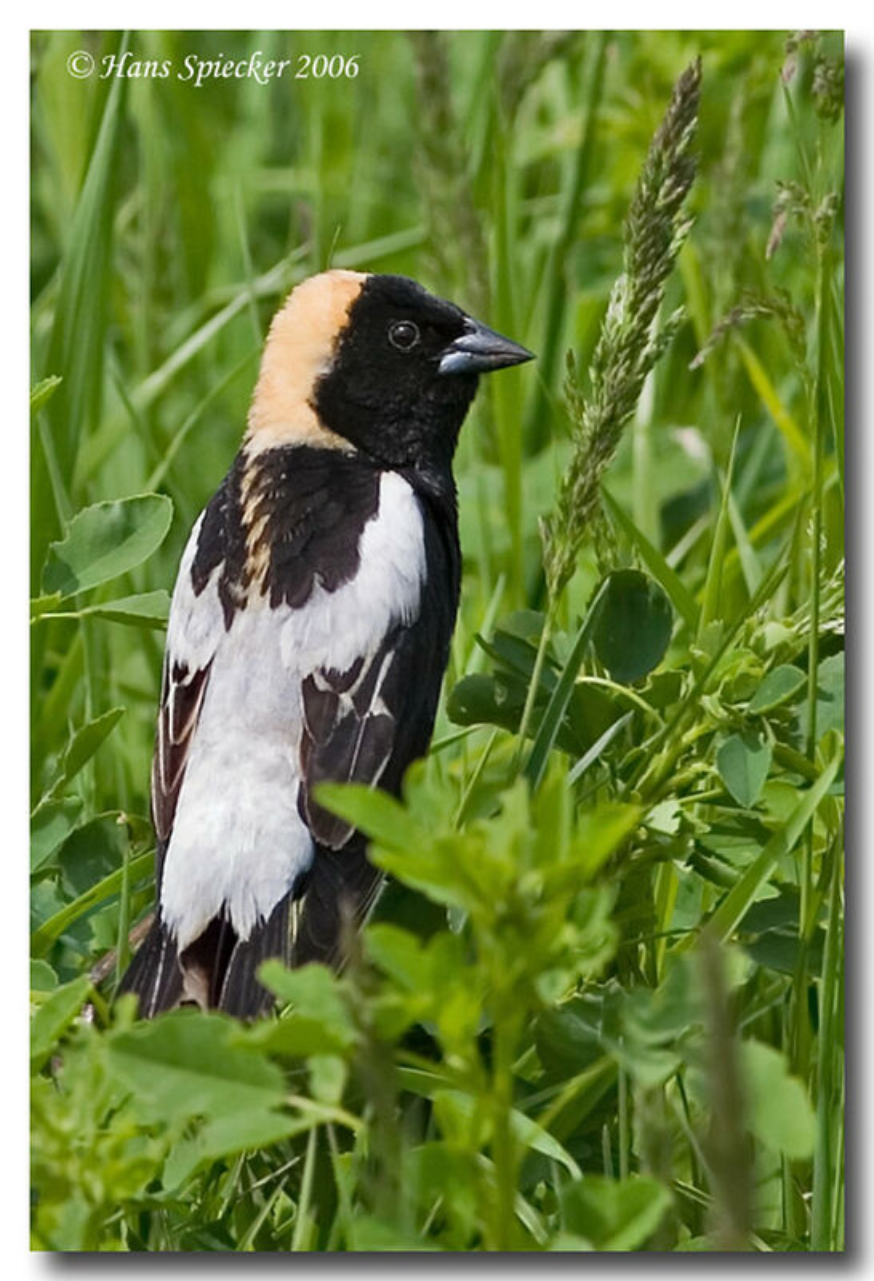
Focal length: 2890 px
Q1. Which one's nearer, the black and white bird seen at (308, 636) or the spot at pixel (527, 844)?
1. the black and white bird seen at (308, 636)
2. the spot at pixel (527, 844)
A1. 2.

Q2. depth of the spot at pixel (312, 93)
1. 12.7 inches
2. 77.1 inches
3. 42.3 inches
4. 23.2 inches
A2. 4.

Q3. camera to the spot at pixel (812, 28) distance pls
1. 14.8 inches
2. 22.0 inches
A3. 2.

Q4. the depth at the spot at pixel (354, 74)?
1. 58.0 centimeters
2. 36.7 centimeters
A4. 1.

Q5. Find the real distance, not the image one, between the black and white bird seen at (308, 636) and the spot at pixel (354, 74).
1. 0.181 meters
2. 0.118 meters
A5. 2.

